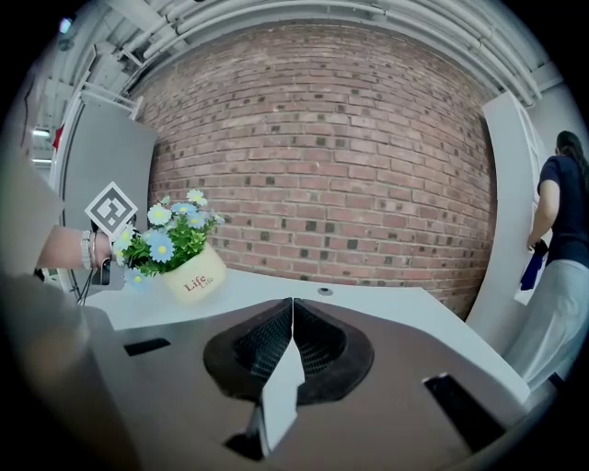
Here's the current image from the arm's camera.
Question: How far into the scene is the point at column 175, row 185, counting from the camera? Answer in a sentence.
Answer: Measured from the camera, the point at column 175, row 185 is 614mm away.

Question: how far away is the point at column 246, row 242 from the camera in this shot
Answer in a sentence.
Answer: The point at column 246, row 242 appears at a camera distance of 604mm.

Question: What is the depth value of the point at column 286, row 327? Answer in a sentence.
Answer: The camera sees the point at column 286, row 327 at a depth of 94mm.

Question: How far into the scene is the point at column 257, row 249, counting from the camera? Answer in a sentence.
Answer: The picture puts the point at column 257, row 249 at a depth of 602mm.

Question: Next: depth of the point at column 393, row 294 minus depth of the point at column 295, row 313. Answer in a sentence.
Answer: The depth gap between the point at column 295, row 313 and the farther point at column 393, row 294 is 367mm.

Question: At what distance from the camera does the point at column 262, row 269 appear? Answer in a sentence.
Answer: The picture puts the point at column 262, row 269 at a depth of 612mm.

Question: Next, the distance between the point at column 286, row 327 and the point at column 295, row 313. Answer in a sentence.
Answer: The estimated distance from the point at column 295, row 313 to the point at column 286, row 327 is 13mm.

